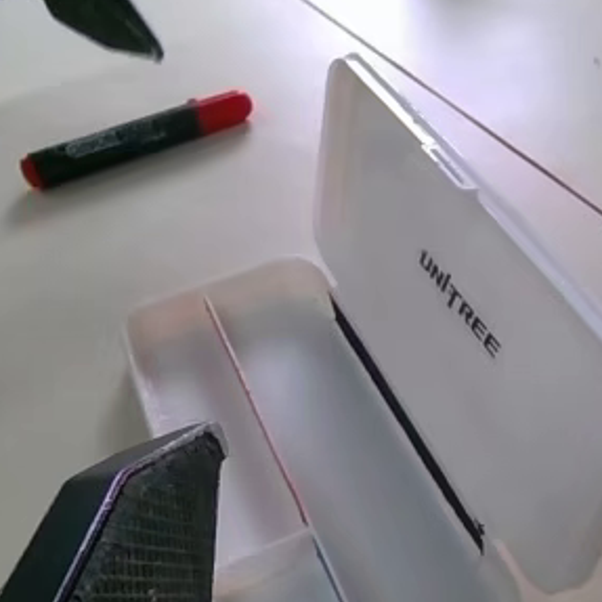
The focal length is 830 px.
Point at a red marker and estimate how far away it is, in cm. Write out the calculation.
Position in the image: (74, 158)
Edges: (25, 175), (250, 100)
Size in the image = √((250 - 25)² + (175 - 100)²) = 237 px
Actual size ≈ 12.2 cm
Depth = focal length × actual size / size in the image = 830 × 12.2 / 237 = 42.7 cm
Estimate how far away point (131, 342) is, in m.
0.328
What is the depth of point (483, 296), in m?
0.244
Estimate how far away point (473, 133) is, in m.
0.440
